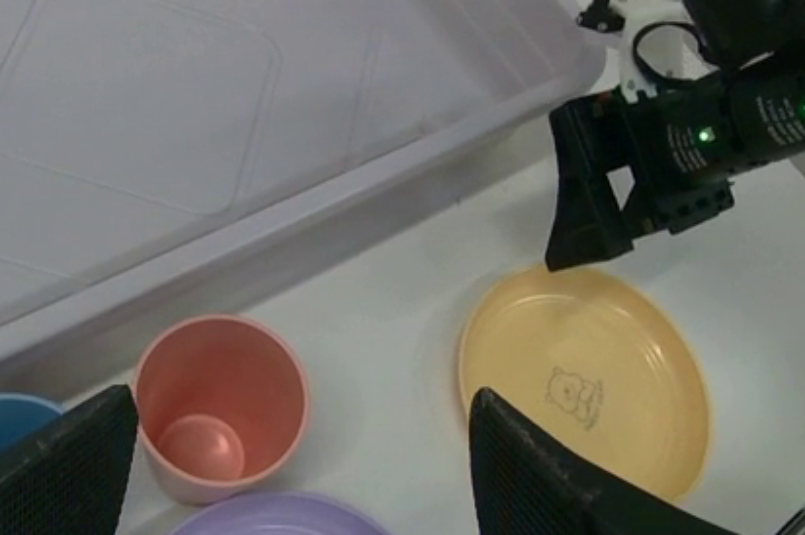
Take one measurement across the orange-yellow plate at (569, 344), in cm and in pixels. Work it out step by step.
Physical size ≈ 18.8 cm
Opposite edges: (475, 312), (707, 420)
Size in the image = √((707 - 475)² + (420 - 312)²) = 256 px
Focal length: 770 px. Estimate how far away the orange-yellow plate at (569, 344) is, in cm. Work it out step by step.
Depth = focal length · physical size / size in the image = 770 · 18.8 / 256 = 56.5 cm
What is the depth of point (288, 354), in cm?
39.0
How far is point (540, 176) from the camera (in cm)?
64.7
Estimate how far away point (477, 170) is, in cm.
63.0
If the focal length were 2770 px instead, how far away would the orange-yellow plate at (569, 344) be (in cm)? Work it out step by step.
Depth = focal length · physical size / size in the image = 2770 · 18.8 / 256 = 203.4 cm
